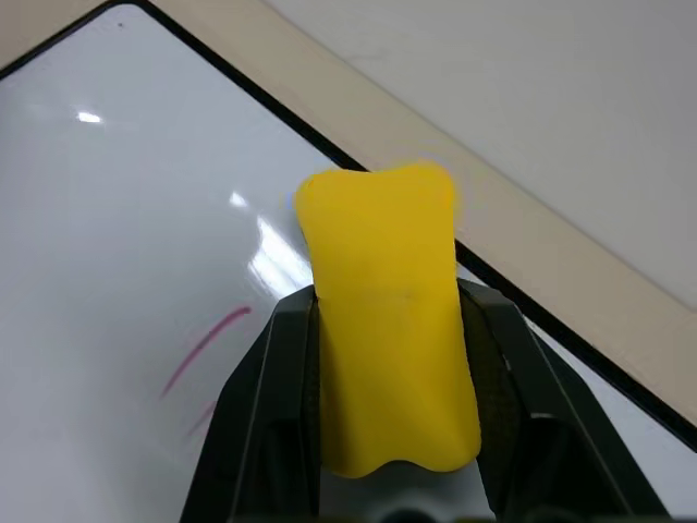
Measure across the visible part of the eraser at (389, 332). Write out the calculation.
Actual span: about 6.0 cm
Edges: (372, 173), (403, 460)
Apparent span = sqrt((403 - 372)^2 + (460 - 173)^2) = 289 px
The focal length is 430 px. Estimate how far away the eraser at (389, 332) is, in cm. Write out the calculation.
Depth = focal length * actual span / apparent span = 430 * 6.0 / 289 = 8.9 cm
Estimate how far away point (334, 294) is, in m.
0.089
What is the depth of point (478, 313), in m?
0.079
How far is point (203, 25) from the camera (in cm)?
13.9
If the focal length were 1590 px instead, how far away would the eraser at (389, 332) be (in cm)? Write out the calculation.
Depth = focal length * actual span / apparent span = 1590 * 6.0 / 289 = 33.0 cm
